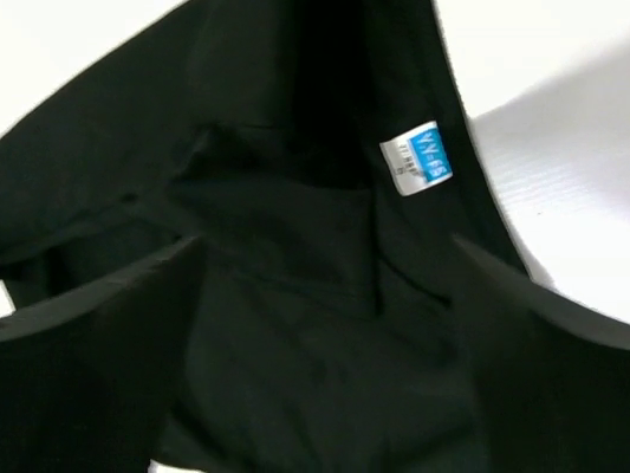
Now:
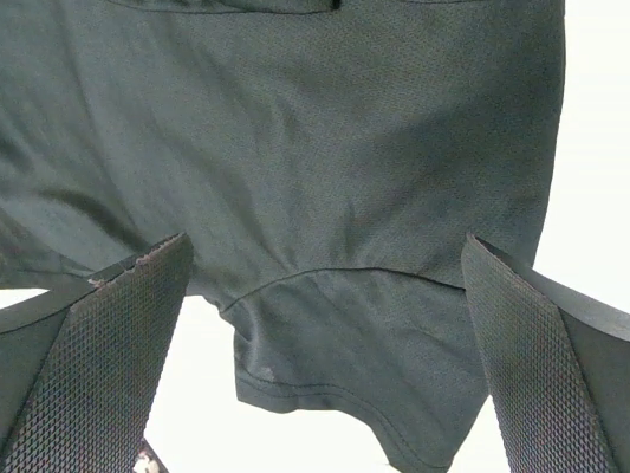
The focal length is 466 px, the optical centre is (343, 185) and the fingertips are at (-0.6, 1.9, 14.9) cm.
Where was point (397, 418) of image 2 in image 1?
out of view
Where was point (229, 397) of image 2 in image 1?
out of view
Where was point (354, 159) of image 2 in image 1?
[389, 409]
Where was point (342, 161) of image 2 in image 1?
[379, 407]
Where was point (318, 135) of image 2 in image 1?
[361, 387]
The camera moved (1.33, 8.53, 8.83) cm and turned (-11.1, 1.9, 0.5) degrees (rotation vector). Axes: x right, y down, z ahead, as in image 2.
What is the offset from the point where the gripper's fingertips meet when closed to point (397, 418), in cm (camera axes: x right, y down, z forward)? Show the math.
In image 1: out of view, so can't triangulate
Depth by eye ≈ 24.8 cm
Right of the camera = (x - centre x) · depth / focal length = (397 - 343) · 24.8 / 466 = 2.9 cm
Down from the camera = (y - centre y) · depth / focal length = (418 - 185) · 24.8 / 466 = 12.4 cm
Offset = (right, down, depth) - fingertips = (2.9, 12.4, 24.8) - (-0.6, 1.9, 14.9) = (3.5, 10.5, 9.9) cm
If I closed now, would that point be between the fingertips? no
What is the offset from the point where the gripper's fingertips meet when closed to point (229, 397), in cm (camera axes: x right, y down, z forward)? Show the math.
In image 1: out of view, so can't triangulate
Depth by eye ≈ 33.7 cm
Right of the camera ≈ -8.3 cm
Down from the camera ≈ 15.5 cm
Offset = (right, down, depth) - fingertips = (-8.3, 15.5, 33.7) - (-0.6, 1.9, 14.9) = (-7.7, 13.6, 18.8) cm
If I closed now, would that point be between the fingertips? no
